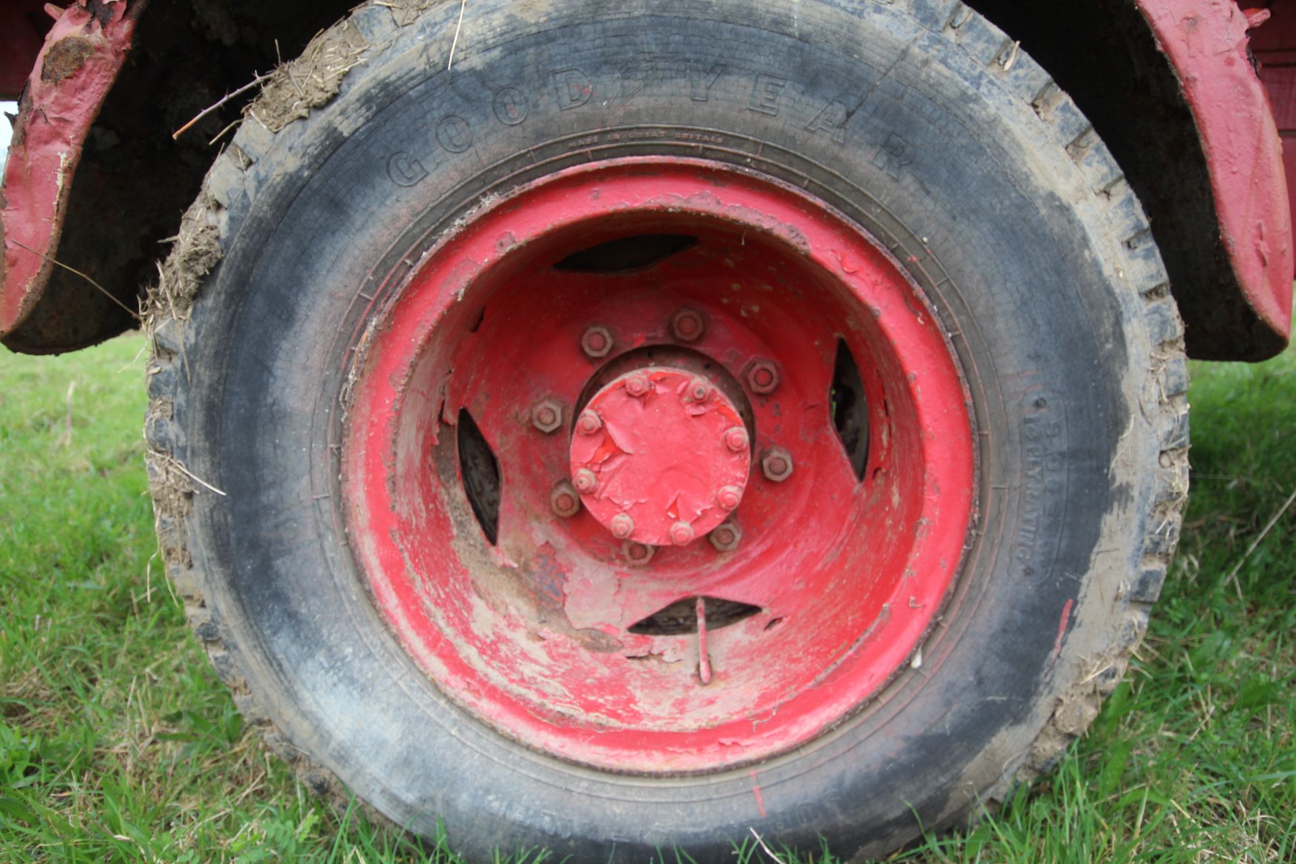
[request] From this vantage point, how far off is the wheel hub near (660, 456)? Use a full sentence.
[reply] The camera is separated from the wheel hub near (660, 456) by 1005 mm.
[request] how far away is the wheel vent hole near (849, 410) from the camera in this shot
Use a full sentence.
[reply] Looking through the camera, the wheel vent hole near (849, 410) is about 1104 mm away.
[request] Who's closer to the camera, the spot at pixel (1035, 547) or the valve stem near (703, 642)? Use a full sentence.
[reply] Of the valve stem near (703, 642) and the spot at pixel (1035, 547), the one nearer the lens is the spot at pixel (1035, 547).
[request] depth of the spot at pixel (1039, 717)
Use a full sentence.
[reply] The distance from the camera to the spot at pixel (1039, 717) is 904 mm.
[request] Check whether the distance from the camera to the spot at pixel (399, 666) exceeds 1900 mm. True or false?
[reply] False
